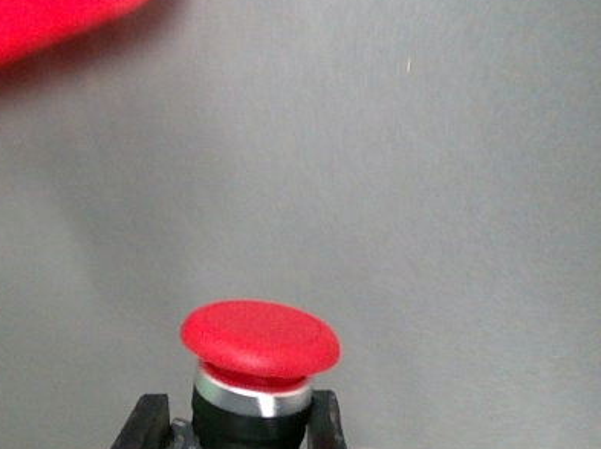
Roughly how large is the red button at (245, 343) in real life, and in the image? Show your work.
Real span ≈ 3.8 cm
Endpoints: (182, 341), (339, 347)
Apparent span = √((339 - 182)² + (347 - 341)²) = 157 px
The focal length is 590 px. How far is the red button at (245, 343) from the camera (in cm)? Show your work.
Distance from the camera = focal length · real span / apparent span = 590 · 3.8 / 157 = 14.3 cm
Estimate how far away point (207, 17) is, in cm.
26.1
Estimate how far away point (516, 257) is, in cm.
26.2
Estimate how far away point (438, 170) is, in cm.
26.1
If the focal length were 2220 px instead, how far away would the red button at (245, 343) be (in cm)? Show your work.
Distance from the camera = focal length · real span / apparent span = 2220 · 3.8 / 157 = 53.7 cm
